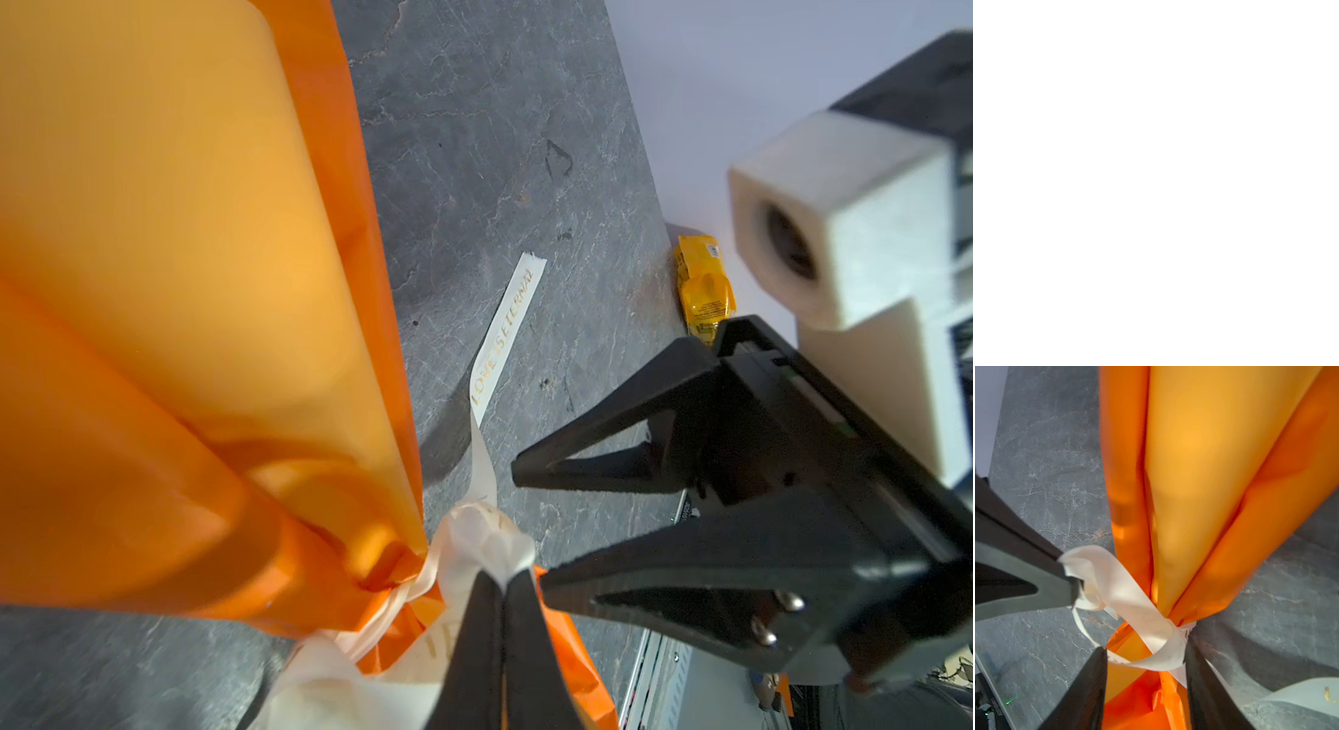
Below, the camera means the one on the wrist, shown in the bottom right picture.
How much do the fingers need to go left or right to get in line with the cream ribbon at (1128,592)?
Answer: left: 0.007 m
Measured only along the gripper's pointing direction, how far away from the fingertips is the cream ribbon at (1128,592)?
Answer: 0.016 m
